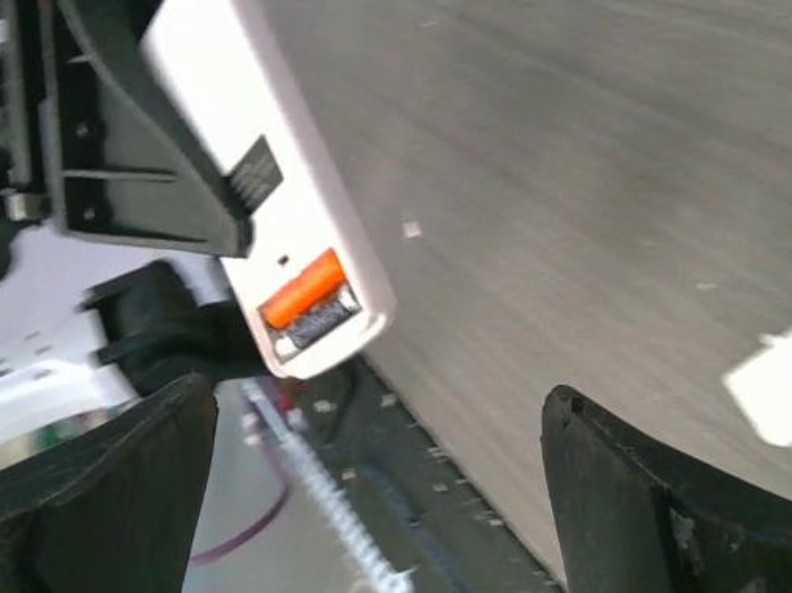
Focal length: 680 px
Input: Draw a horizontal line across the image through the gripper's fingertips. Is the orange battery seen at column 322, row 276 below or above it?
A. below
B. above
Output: B. above
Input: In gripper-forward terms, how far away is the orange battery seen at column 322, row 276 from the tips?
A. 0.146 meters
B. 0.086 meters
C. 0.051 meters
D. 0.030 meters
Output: C. 0.051 meters
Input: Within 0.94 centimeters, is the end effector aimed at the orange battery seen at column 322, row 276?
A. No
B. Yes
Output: A. No
